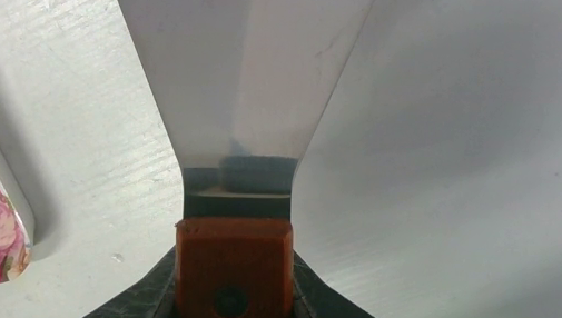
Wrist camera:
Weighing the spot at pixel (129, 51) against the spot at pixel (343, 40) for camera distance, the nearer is the spot at pixel (343, 40).
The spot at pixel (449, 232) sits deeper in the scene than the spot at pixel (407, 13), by 0.029 meters.
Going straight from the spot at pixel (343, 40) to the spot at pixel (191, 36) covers 0.032 meters.
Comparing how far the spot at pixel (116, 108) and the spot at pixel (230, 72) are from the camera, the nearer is the spot at pixel (230, 72).
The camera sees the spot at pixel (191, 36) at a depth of 0.105 meters.
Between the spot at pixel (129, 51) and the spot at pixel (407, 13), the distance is 0.092 meters.
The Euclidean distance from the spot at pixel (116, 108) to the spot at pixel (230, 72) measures 0.085 meters.
